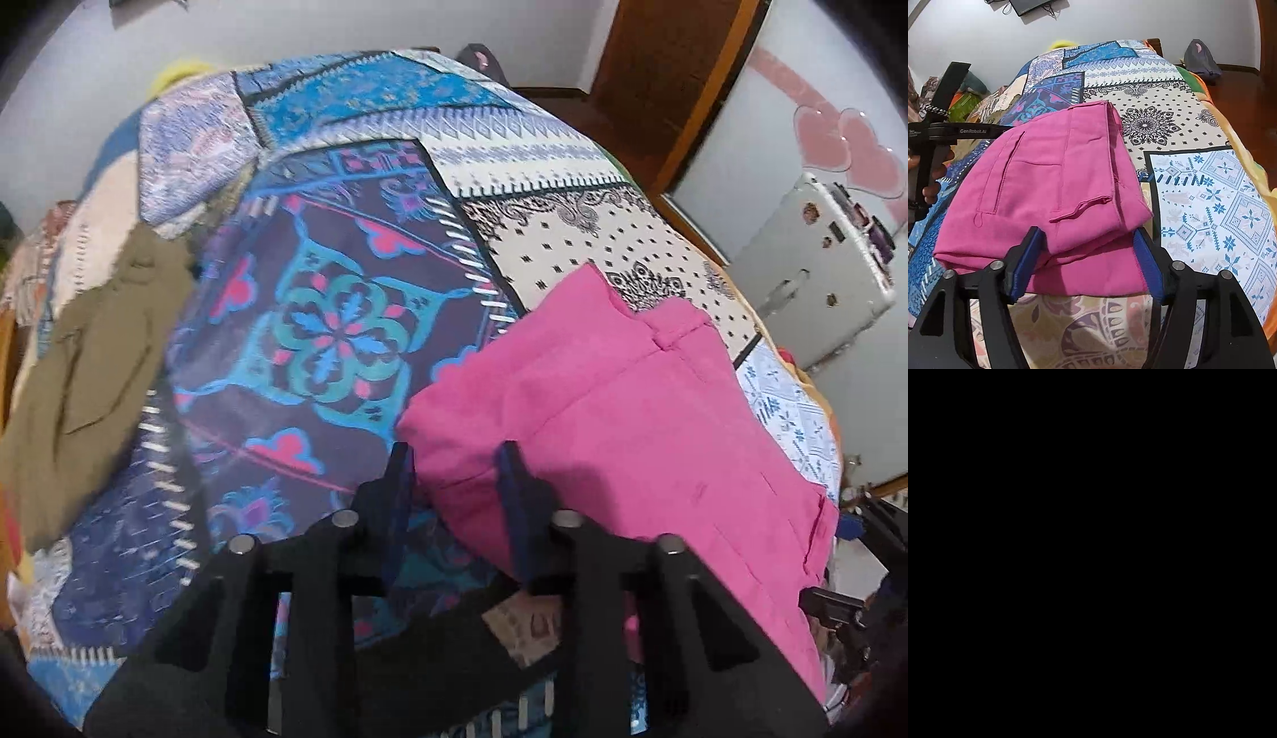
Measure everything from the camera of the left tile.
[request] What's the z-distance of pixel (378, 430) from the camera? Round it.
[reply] Roughly 0.16 m from the viewpoint.
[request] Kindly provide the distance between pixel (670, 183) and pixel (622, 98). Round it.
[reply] Close to 0.96 m.
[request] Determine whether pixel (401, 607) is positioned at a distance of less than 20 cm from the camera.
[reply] yes
